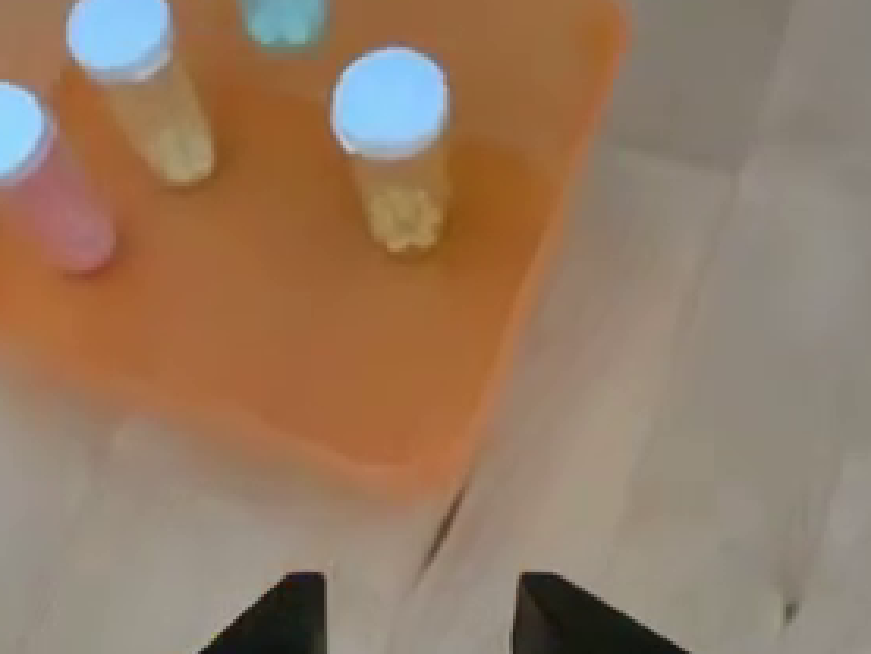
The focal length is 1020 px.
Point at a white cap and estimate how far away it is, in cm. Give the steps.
Position in the image: (391, 99)
Opposite edges: (331, 103), (448, 103)
Size in pixels = 448 - 331 = 117 px
Physical size: about 2.7 cm
Distance = focal length * physical size / size in pixels = 1020 * 2.7 / 117 = 23.5 cm
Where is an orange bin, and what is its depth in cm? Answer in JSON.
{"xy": [259, 331], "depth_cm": 30.0}
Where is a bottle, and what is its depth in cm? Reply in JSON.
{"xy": [117, 20], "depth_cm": 25.5}
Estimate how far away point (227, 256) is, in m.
0.308
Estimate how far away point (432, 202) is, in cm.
27.2
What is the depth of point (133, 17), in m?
0.255
